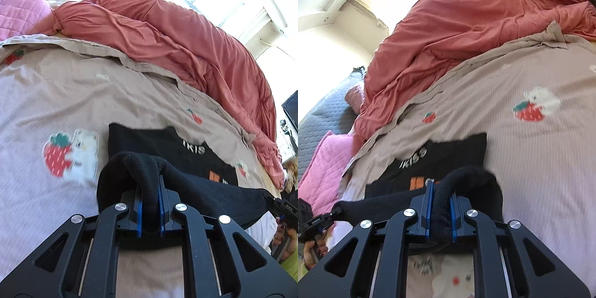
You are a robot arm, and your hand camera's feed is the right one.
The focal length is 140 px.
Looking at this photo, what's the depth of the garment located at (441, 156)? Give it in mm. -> About 286 mm
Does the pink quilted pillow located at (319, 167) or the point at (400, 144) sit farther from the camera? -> The pink quilted pillow located at (319, 167)
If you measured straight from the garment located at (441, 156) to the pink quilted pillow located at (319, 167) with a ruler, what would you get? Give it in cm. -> About 88.0 cm
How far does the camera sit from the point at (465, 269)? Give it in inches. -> About 5.3 in
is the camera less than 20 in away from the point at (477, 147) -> Yes
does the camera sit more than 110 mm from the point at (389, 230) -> No
